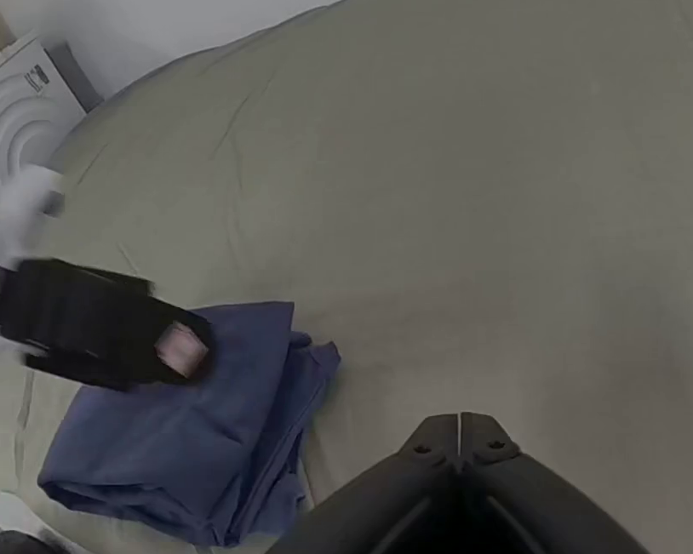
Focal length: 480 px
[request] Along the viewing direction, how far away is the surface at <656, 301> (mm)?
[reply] 252 millimetres
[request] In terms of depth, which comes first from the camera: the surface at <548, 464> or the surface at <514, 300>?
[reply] The surface at <548, 464>
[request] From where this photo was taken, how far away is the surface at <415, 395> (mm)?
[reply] 296 millimetres
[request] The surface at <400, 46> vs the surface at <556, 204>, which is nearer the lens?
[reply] The surface at <556, 204>
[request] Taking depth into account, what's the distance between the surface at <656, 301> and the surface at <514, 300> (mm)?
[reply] 93 millimetres
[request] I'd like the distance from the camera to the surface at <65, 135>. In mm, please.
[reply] 1438 millimetres
